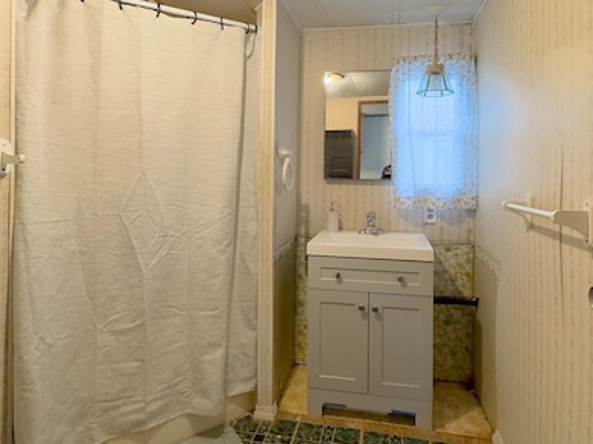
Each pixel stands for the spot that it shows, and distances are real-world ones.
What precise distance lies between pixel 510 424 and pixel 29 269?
75.4 inches

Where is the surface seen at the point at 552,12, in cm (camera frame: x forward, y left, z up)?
(95, -79, 65)

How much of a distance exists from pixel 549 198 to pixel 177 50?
1546mm

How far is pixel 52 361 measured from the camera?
1.40 m

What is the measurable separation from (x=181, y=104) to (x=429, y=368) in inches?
66.8

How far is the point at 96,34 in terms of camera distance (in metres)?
1.31

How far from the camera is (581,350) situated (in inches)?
36.8

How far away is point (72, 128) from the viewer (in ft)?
4.32

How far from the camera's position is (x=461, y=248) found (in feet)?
6.82

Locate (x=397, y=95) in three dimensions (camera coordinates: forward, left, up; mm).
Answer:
(1989, -619, 783)

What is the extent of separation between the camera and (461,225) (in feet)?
6.80

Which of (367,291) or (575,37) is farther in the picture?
(367,291)

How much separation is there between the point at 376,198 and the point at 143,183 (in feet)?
4.36

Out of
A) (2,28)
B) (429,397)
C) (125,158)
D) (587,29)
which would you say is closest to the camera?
(587,29)

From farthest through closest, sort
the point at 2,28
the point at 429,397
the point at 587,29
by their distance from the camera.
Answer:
1. the point at 429,397
2. the point at 2,28
3. the point at 587,29

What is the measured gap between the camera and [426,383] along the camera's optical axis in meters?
1.78

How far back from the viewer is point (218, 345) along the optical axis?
176 cm

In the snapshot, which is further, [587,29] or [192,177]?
[192,177]

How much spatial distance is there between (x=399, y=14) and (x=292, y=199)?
1245mm

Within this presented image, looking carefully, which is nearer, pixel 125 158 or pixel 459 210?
pixel 125 158

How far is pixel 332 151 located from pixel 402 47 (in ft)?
2.52

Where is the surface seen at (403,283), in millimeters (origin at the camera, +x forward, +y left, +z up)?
(1746, -529, -278)

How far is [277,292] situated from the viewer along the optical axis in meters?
1.92
